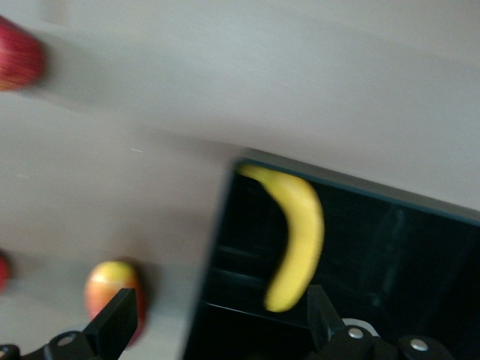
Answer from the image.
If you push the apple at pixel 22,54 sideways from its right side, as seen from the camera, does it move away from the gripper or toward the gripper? away from the gripper
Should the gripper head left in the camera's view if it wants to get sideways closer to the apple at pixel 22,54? yes
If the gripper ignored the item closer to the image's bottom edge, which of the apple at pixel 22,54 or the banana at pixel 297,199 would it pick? the apple
